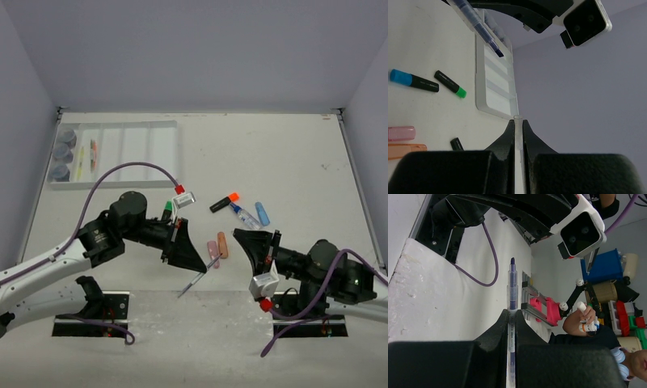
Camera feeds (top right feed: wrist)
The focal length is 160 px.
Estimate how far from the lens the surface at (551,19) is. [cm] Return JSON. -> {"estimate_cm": 17.7}
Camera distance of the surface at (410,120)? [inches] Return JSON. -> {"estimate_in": 12.6}
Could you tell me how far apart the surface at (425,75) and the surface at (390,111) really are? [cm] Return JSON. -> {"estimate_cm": 11.9}
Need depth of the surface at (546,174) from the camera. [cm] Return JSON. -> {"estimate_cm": 3.1}
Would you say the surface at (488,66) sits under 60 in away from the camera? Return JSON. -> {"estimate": true}
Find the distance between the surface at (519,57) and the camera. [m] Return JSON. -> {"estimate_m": 1.005}
